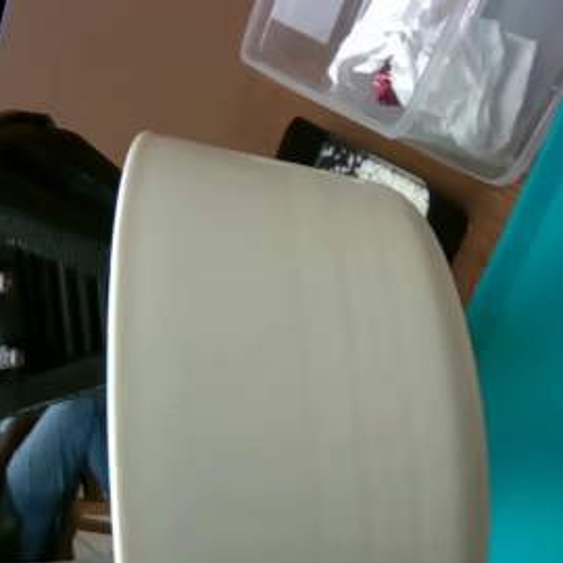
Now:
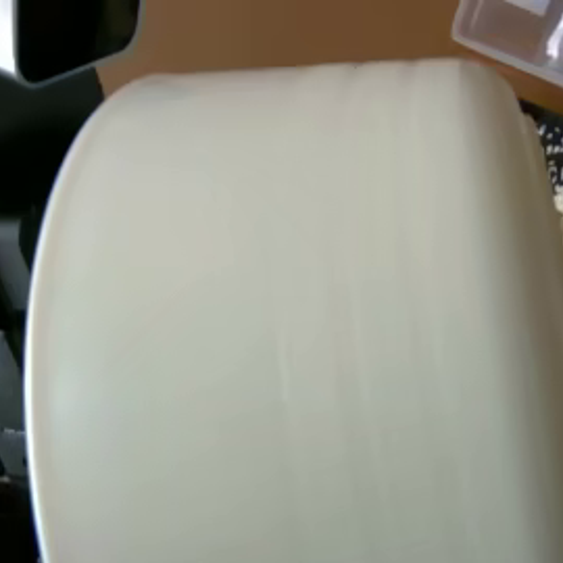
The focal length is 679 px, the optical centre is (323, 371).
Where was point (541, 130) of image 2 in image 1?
[329, 151]
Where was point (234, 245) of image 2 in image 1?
moved
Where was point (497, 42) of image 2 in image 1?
[283, 67]
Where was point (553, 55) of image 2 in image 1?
[334, 82]
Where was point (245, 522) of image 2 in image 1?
moved
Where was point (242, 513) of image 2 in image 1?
moved
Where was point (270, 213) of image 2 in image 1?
moved
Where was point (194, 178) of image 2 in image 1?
moved
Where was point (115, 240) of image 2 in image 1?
moved
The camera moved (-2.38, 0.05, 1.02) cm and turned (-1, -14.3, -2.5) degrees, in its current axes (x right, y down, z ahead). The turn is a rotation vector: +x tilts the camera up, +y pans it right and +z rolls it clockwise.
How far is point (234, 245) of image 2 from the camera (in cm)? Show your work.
In image 1: it moved, so can't triangulate
Estimated depth ≈ 7.2 cm
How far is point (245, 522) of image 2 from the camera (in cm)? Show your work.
In image 1: it moved, so can't triangulate
Estimated depth ≈ 6.8 cm
